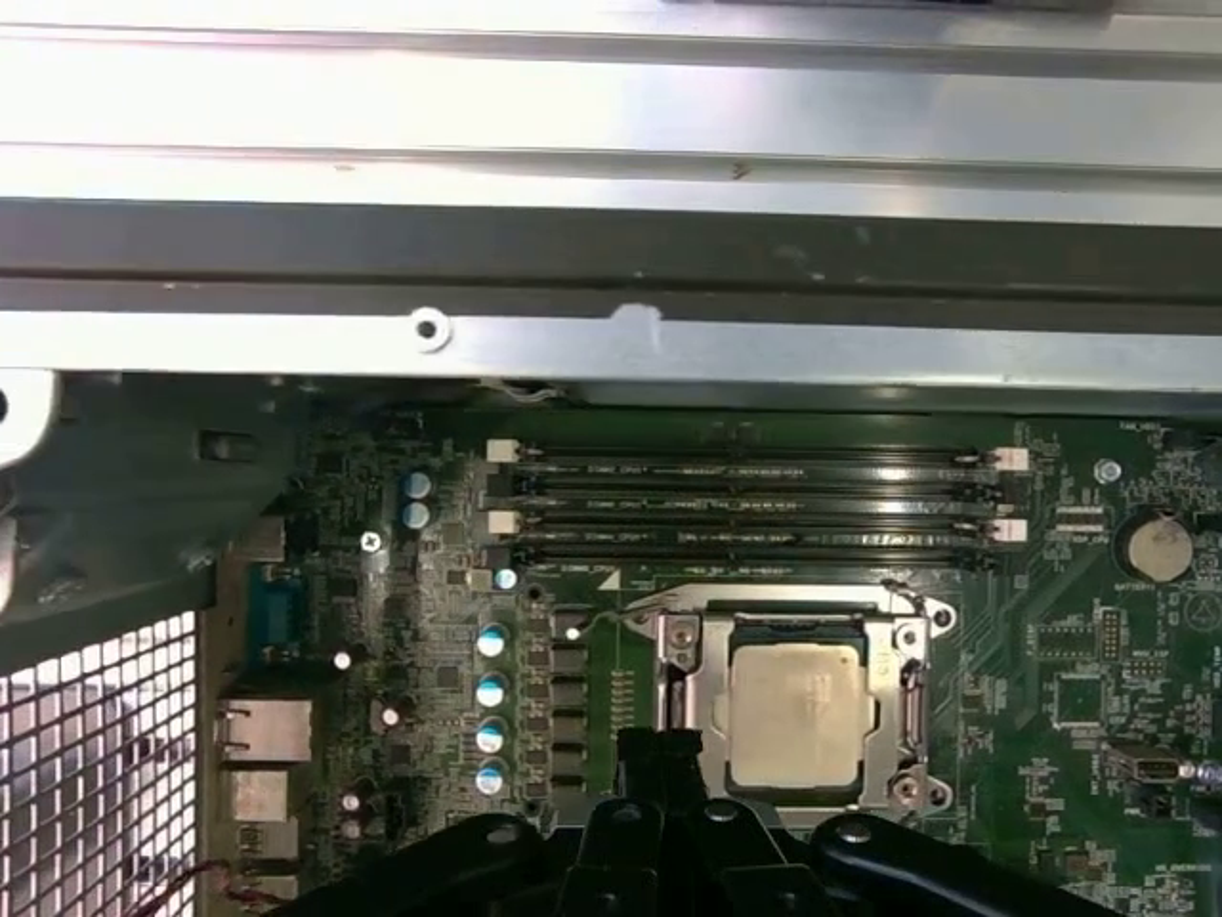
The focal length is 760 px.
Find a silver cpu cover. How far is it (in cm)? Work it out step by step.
Location: (799, 679)
Endpoints: (657, 705), (925, 705)
Apparent span = 925 - 657 = 268 px
Physical span ≈ 8.1 cm
Depth = focal length · physical span / apparent span = 760 · 8.1 / 268 = 23.0 cm
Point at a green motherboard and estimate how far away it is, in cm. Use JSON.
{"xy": [478, 549], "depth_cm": 23.1}
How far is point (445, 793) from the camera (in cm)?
23.2
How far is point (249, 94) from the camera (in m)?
0.252
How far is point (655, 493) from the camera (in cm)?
23.2
